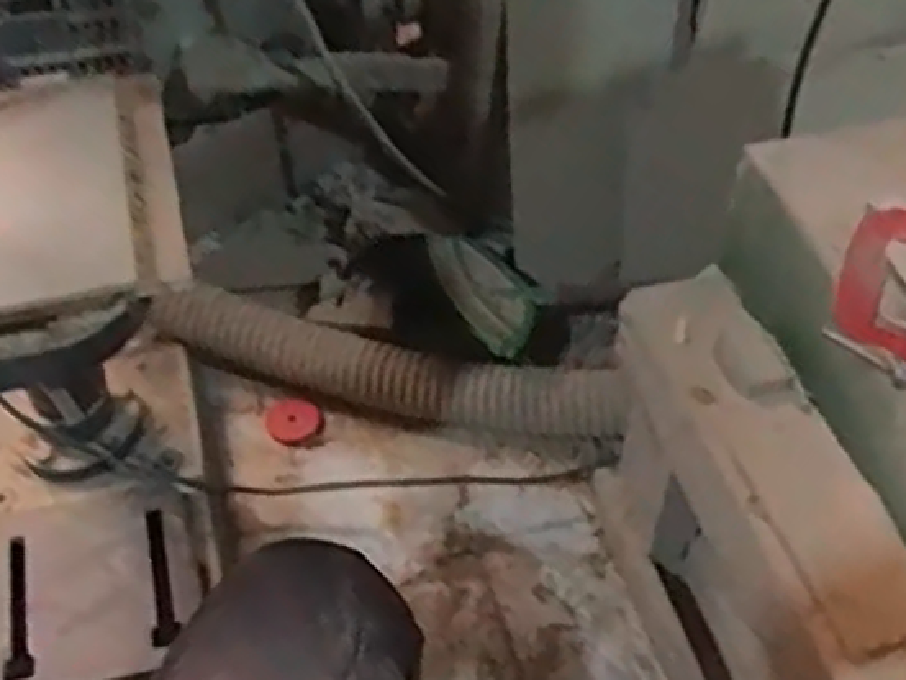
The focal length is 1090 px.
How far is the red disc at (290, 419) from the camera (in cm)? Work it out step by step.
Edges: (263, 420), (325, 420)
Real span ≈ 6.8 cm
Span in pixels = 325 − 263 = 62 px
Depth = focal length × real span / span in pixels = 1090 × 6.8 / 62 = 119.5 cm
